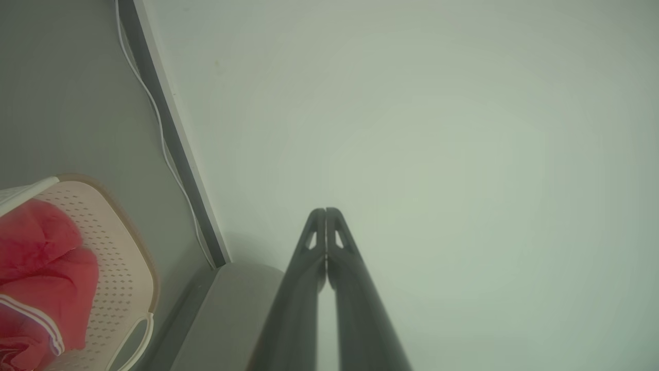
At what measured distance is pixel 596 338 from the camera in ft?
3.513

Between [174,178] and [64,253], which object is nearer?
[64,253]

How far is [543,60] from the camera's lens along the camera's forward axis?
58.3cm

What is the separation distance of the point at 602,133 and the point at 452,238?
1.657 feet

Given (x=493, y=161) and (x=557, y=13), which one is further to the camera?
(x=493, y=161)

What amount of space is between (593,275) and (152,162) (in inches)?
60.35

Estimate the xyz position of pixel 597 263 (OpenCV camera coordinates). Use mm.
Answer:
(965, 239, 854)

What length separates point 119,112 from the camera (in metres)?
0.560

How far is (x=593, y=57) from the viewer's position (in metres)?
0.572

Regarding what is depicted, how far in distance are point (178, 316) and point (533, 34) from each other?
3.834 feet

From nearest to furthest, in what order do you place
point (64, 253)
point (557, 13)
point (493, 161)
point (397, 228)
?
point (64, 253)
point (557, 13)
point (493, 161)
point (397, 228)

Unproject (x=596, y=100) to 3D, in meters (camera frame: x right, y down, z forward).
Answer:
(0.699, -0.255, 0.617)

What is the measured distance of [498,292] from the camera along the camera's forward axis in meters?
0.959

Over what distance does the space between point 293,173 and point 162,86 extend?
16.35 inches

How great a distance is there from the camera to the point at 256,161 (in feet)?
2.472

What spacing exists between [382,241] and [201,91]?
0.719 metres

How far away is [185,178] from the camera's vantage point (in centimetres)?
78.3

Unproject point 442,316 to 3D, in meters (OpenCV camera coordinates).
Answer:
(0.475, 0.508, 1.056)

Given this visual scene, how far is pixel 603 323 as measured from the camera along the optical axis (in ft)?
3.353

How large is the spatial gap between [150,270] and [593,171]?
1.161m

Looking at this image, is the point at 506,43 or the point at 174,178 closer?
the point at 506,43

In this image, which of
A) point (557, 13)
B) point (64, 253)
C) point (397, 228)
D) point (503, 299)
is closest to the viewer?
point (64, 253)

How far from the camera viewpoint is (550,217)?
779mm
